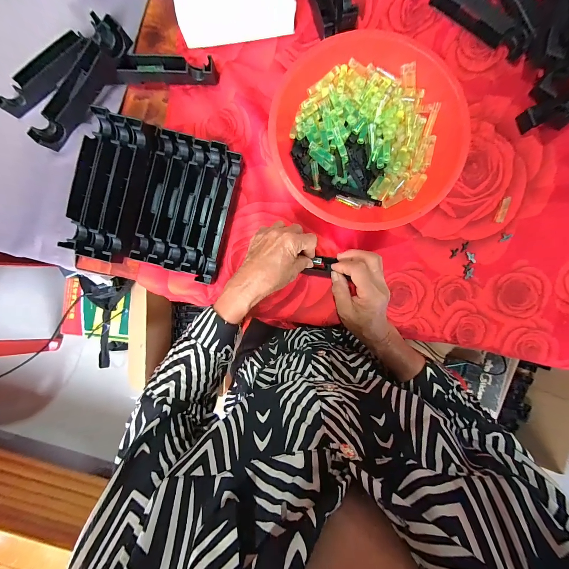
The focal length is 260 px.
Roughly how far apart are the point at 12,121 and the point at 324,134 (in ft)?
1.57

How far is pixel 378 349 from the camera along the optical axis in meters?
0.34

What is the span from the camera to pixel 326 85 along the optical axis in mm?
356

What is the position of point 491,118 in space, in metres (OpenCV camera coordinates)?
(0.329, -0.264, 0.409)

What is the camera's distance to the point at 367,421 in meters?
0.24

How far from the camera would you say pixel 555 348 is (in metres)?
0.42

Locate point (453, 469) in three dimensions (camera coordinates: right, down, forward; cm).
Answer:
(13.7, 14.9, 20.8)

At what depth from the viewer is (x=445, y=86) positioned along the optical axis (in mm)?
331

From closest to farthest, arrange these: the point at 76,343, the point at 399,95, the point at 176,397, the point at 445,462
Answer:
the point at 445,462
the point at 176,397
the point at 399,95
the point at 76,343

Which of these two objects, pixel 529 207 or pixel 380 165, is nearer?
pixel 380 165

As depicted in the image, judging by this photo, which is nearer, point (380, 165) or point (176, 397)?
point (176, 397)

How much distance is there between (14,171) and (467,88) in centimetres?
71.3

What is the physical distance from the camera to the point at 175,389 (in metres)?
0.30

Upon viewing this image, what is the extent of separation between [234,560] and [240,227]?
35.0 centimetres

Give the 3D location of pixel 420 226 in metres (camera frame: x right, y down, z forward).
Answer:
(0.212, -0.091, 0.401)

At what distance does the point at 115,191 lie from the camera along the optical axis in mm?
348

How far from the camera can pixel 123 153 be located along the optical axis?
1.132ft

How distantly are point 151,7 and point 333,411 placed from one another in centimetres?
63.6

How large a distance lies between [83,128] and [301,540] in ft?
1.81

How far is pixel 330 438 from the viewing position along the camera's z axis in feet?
0.69

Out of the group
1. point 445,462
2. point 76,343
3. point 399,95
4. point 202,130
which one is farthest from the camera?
point 76,343

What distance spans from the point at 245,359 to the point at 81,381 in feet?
3.06

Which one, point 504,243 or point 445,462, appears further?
point 504,243
